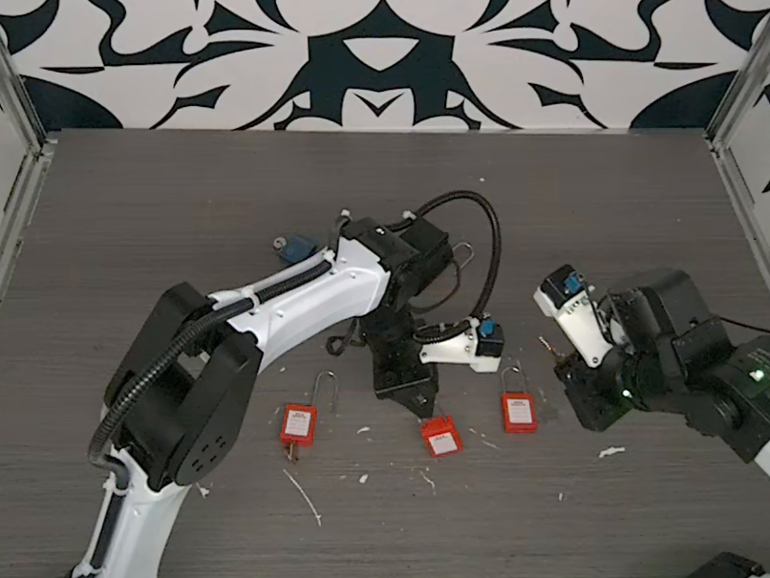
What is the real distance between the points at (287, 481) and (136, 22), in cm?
71.7
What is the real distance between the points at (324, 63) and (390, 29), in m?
0.124
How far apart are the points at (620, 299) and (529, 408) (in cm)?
35.0
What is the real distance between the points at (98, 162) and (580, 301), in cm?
85.7
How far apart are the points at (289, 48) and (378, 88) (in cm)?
17.1
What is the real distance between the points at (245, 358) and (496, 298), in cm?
38.1
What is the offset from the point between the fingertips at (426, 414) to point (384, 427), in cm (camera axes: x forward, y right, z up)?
5.7, -4.7, -3.3
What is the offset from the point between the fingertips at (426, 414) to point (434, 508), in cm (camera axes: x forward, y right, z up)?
-0.5, 0.8, -11.0
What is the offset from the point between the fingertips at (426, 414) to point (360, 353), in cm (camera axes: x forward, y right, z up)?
-6.5, -7.9, 8.5
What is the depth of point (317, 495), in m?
0.865
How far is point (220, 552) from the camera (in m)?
0.826
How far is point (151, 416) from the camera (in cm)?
53.2
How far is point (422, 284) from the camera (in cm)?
77.9
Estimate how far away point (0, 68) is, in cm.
114.7
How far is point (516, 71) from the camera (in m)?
1.206
